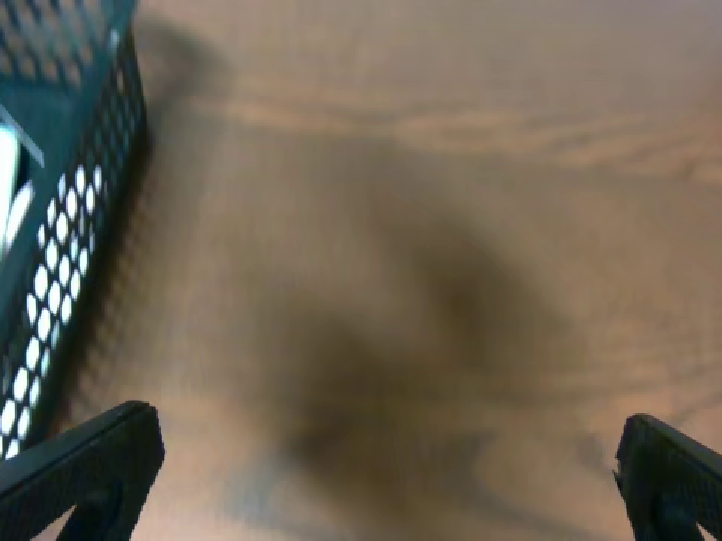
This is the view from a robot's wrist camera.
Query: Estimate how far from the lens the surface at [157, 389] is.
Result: 23.6 cm.
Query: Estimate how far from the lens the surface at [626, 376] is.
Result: 26.9 cm.
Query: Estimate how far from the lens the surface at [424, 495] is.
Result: 23.0 cm.
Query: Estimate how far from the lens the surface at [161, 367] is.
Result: 24.1 cm.
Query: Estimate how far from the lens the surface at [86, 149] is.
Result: 21.8 cm.
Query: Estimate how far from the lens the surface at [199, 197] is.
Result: 28.4 cm.
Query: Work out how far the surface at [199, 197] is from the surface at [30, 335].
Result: 11.7 cm.
